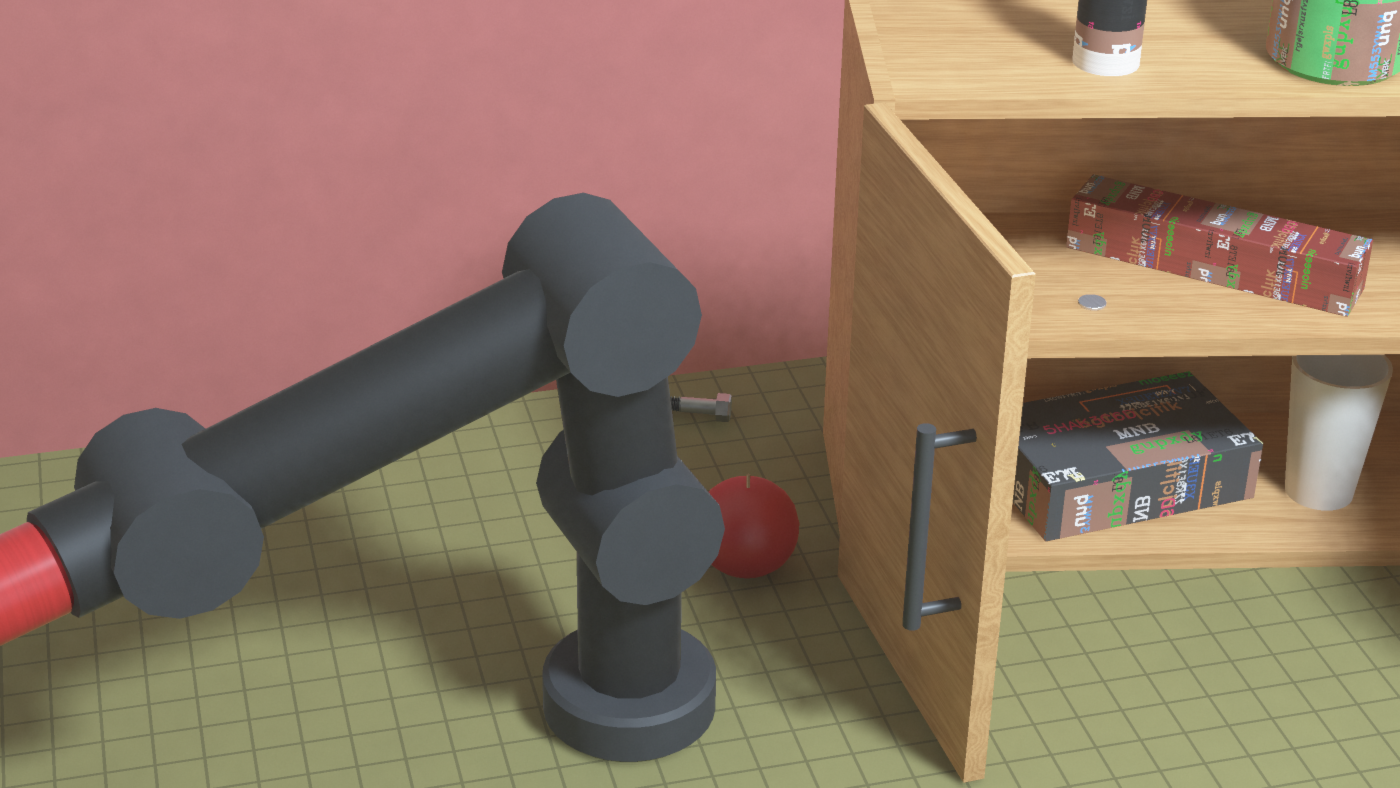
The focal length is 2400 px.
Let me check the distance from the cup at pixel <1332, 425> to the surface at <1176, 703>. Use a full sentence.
A straight line from the cup at pixel <1332, 425> to the surface at <1176, 703> would be 0.8ft long.
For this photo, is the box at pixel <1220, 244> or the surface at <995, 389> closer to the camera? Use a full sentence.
Looking at the box at pixel <1220, 244> and the surface at <995, 389>, the camera sits closer to the surface at <995, 389>.
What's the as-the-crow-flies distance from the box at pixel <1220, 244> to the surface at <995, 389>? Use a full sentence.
In the real scene, the box at pixel <1220, 244> and the surface at <995, 389> are separated by 1.2ft, point to point.
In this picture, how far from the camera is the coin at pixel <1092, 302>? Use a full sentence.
The camera's distance to the coin at pixel <1092, 302> comes out to 5.3ft.
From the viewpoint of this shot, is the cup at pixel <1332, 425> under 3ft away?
No
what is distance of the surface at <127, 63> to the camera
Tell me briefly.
The camera is separated from the surface at <127, 63> by 6.6ft.
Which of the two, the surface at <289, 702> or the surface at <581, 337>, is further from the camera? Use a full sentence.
Between the surface at <289, 702> and the surface at <581, 337>, the greater distance from the camera belongs to the surface at <289, 702>.
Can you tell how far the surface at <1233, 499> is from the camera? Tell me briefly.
The depth of the surface at <1233, 499> is 5.7ft.
